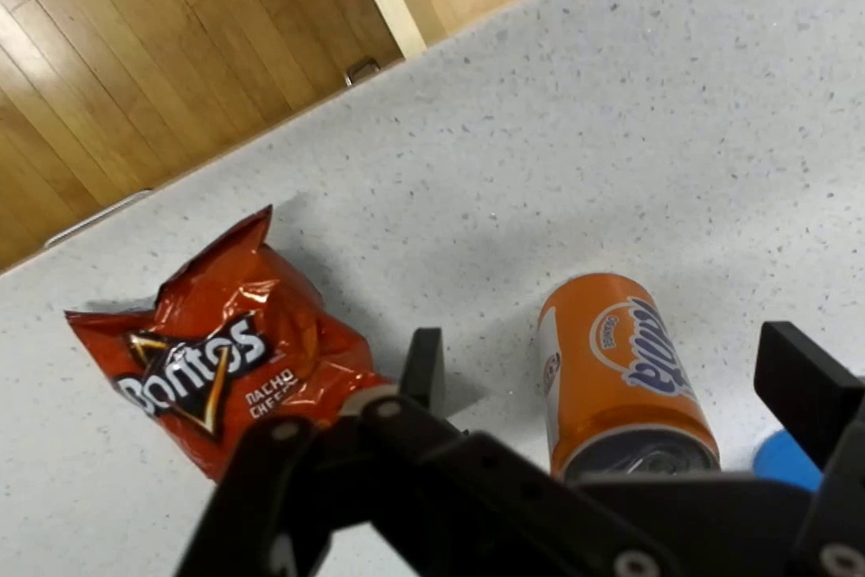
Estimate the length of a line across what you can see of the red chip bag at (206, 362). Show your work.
True size ≈ 9.4 cm
Edges: (132, 401), (322, 302)
Size in pixels = √((322 − 132)² + (401 − 302)²) = 214 px
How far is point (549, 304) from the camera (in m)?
0.272
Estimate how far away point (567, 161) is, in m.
0.247
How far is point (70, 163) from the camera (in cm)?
118.6
